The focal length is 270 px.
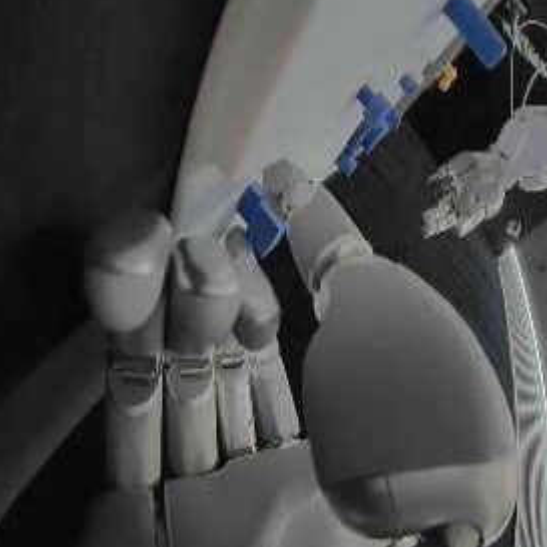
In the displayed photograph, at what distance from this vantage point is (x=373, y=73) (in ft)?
0.380

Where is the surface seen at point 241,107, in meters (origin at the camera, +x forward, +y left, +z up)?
(0.065, 0.009, 0.034)

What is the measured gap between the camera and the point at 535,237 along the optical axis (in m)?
1.946

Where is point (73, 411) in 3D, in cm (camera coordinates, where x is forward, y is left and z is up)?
(14.3, 13.4, -7.0)

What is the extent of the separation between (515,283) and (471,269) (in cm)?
93.5

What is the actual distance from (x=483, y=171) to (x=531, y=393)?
68.30 inches

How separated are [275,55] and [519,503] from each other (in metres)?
1.552

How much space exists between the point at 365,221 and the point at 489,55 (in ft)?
3.600

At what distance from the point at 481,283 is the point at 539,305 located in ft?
2.397

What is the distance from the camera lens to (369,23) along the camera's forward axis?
0.210 ft

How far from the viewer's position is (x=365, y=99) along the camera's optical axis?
11.0 cm

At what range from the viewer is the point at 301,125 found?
97 mm

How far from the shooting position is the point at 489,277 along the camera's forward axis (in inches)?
68.56

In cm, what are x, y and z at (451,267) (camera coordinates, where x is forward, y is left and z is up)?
(141.6, -107.9, 3.9)

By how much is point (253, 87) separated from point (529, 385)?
6.809ft

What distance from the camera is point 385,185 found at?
1441 millimetres

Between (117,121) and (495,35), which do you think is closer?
(117,121)

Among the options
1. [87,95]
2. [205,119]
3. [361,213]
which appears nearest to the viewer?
[87,95]

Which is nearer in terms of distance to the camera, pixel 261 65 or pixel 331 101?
pixel 261 65

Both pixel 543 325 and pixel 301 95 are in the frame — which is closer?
pixel 301 95

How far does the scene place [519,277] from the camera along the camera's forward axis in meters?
1.956

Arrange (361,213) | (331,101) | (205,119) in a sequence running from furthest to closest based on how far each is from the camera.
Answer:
(361,213), (331,101), (205,119)

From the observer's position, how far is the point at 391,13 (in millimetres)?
67
